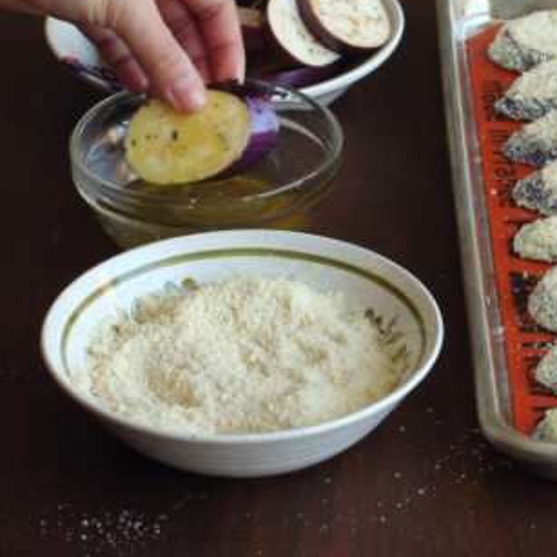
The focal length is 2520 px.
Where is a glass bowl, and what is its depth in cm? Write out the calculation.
Pixel: (207, 200)
Endpoints: (77, 185), (338, 167)
Size in the image = sqrt((338 - 77)^2 + (185 - 167)^2) = 262 px
True size ≈ 13.2 cm
Distance = focal length * true size / size in the image = 2520 * 13.2 / 262 = 127.0 cm
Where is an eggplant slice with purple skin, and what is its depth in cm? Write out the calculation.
Pixel: (204, 135)
Endpoints: (126, 156), (276, 115)
Size in the image = sqrt((276 - 126)^2 + (156 - 115)^2) = 156 px
True size ≈ 7.9 cm
Distance = focal length * true size / size in the image = 2520 * 7.9 / 156 = 127.6 cm
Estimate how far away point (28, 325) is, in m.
1.238
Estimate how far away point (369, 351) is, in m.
1.179
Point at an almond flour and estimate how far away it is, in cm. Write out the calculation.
Pixel: (240, 358)
Endpoints: (80, 372), (389, 354)
Size in the image = sqrt((389 - 80)^2 + (372 - 354)^2) = 310 px
True size ≈ 14.3 cm
Distance = focal length * true size / size in the image = 2520 * 14.3 / 310 = 116.2 cm
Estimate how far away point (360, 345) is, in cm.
117.9
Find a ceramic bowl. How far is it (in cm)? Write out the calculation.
Pixel: (224, 263)
Endpoints: (42, 340), (441, 332)
Size in the image = sqrt((441 - 42)^2 + (340 - 332)^2) = 399 px
True size ≈ 18.8 cm
Distance = focal length * true size / size in the image = 2520 * 18.8 / 399 = 118.7 cm
